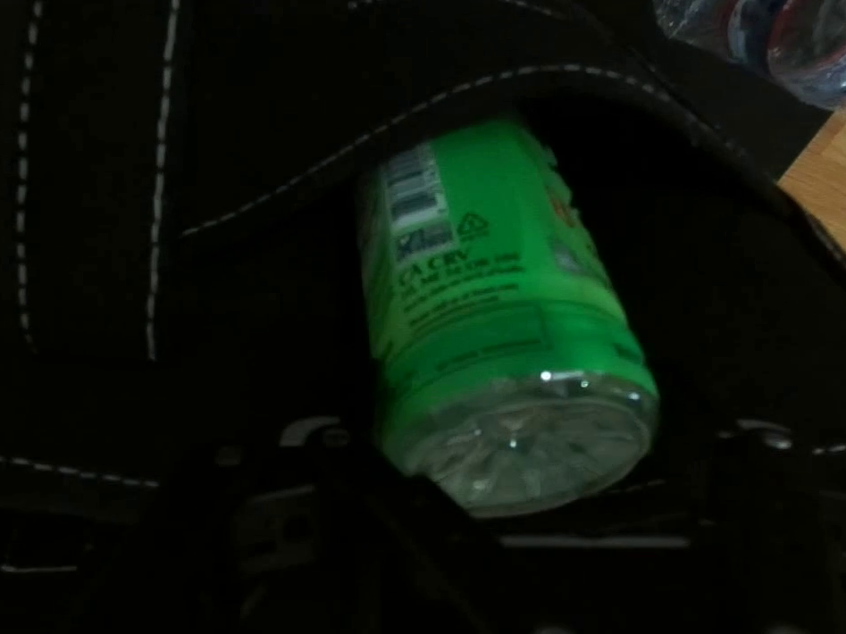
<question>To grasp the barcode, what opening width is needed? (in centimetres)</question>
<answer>1.5 centimetres.</answer>
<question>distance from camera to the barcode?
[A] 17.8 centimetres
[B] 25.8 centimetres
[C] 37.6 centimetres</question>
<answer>[A]</answer>
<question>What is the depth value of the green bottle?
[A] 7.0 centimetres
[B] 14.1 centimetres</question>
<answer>[B]</answer>
